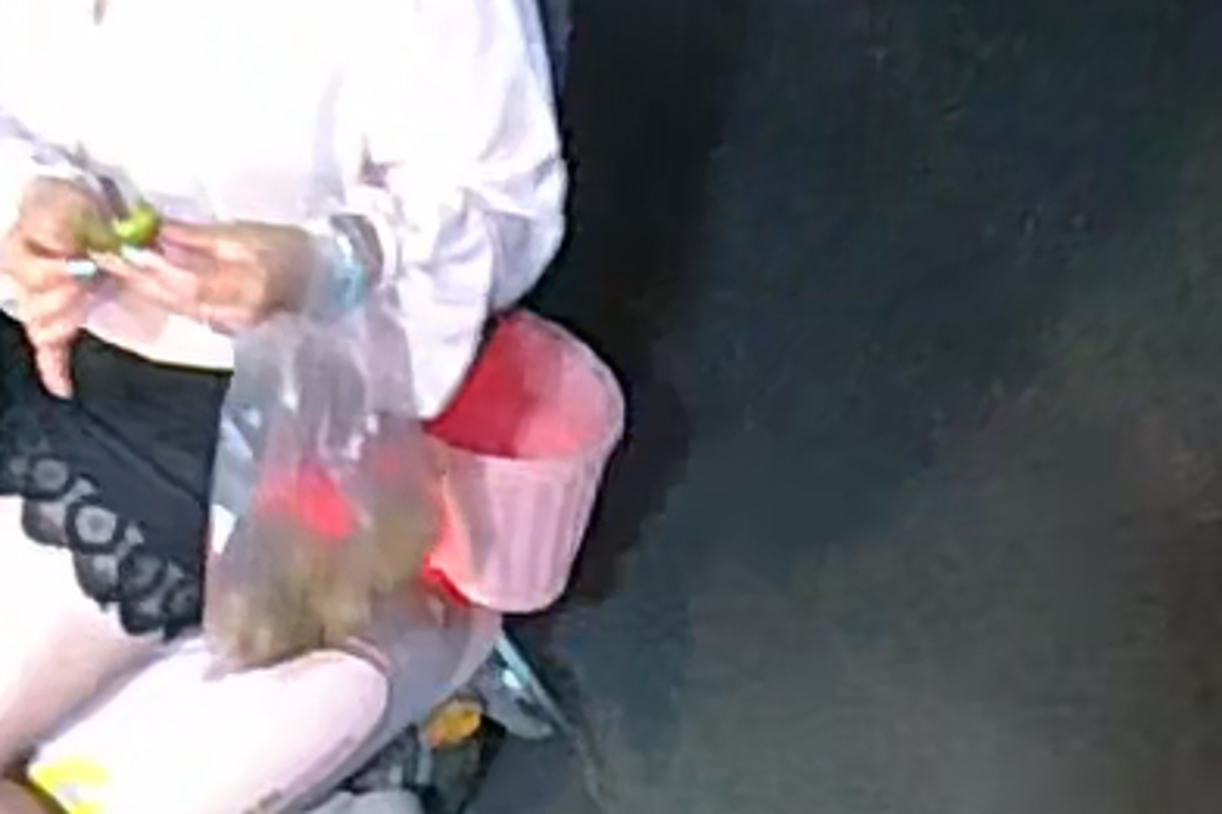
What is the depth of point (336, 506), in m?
1.306
